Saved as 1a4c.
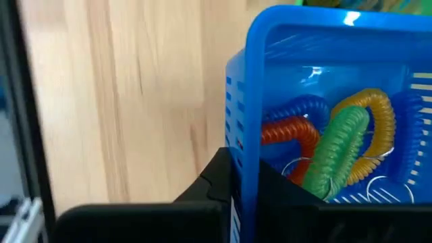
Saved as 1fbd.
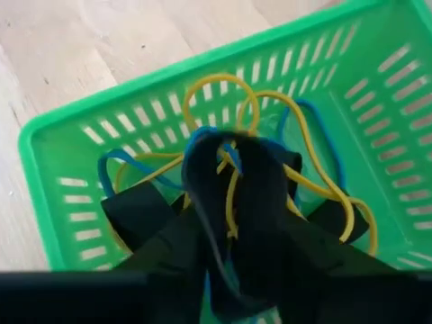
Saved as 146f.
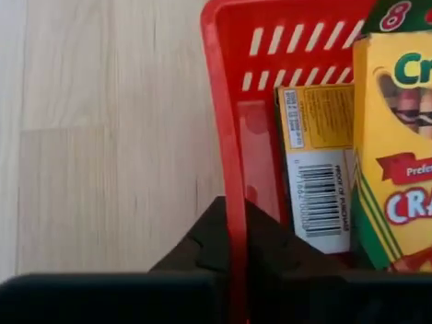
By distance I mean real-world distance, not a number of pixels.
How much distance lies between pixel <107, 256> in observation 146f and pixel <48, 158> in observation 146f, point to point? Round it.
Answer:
Best guess: 5 cm.
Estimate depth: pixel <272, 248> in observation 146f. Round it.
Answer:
The camera is 7 cm from pixel <272, 248> in observation 146f.
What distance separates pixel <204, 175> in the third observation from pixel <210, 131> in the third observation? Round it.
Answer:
Around 2 cm.
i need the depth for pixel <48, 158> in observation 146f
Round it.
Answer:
14 cm or so.
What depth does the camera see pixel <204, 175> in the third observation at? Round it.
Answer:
Somewhere near 14 cm.
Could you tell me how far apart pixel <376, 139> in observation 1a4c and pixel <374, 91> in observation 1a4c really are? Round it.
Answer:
Best guess: 4 cm.
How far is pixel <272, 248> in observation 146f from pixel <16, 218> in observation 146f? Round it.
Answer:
My estimate is 12 cm.
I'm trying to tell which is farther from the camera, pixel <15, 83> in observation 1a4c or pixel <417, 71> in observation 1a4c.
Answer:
Pixel <15, 83> in observation 1a4c, it's more distant.
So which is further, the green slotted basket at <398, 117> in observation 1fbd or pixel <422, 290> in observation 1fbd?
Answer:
Probably the green slotted basket at <398, 117> in observation 1fbd.
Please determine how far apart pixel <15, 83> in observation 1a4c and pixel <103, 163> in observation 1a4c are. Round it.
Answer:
About 12 cm apart.
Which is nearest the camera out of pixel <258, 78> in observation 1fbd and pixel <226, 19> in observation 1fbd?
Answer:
Pixel <258, 78> in observation 1fbd is closest.
